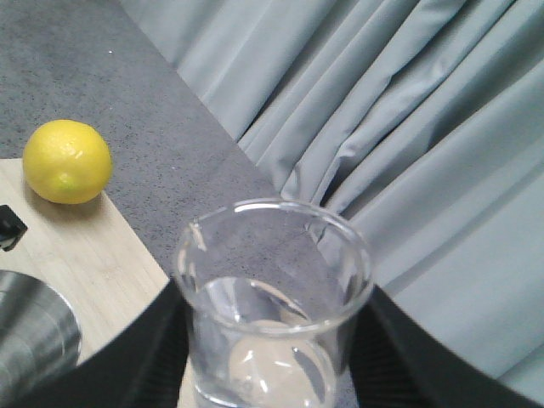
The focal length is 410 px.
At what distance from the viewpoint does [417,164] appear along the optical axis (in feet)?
1.882

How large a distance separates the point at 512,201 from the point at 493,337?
0.602 feet

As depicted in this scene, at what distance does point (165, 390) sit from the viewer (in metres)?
0.087

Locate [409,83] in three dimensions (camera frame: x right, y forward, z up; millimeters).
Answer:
(181, 563, 149)

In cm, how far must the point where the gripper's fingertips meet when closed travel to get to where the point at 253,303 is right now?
1.1

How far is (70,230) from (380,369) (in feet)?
1.039

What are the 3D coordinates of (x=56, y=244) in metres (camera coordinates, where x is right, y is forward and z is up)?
(-0.169, 0.325, -0.038)

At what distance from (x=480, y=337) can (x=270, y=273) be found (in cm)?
54.6

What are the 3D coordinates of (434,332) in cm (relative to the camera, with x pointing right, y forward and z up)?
(22.8, 59.7, -19.6)

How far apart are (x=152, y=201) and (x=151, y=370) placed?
1.338 ft

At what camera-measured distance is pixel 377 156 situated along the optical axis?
1.933ft

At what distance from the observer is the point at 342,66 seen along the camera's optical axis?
60.2cm

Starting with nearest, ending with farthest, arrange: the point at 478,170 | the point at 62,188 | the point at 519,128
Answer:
the point at 62,188, the point at 519,128, the point at 478,170

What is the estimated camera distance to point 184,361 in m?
0.102

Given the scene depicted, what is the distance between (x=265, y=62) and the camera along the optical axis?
67.8cm

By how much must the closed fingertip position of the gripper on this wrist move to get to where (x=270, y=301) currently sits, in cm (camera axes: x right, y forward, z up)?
(-0.2, 0.9, 0.0)

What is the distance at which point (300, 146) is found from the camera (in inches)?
26.60

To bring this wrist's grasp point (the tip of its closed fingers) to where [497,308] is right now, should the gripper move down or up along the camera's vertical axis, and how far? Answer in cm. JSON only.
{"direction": "down", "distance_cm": 11.7}

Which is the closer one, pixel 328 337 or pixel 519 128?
pixel 328 337

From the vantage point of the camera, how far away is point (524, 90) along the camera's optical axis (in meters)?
0.502

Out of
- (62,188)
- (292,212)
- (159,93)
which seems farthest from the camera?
(159,93)

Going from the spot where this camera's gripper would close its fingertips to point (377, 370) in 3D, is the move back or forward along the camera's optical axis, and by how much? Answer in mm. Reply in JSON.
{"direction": "back", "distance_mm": 26}

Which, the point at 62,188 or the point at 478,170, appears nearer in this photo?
the point at 62,188

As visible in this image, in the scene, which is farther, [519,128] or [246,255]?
[519,128]

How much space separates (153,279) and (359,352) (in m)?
0.291

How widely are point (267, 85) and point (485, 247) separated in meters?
0.412

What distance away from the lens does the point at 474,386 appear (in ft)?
0.220
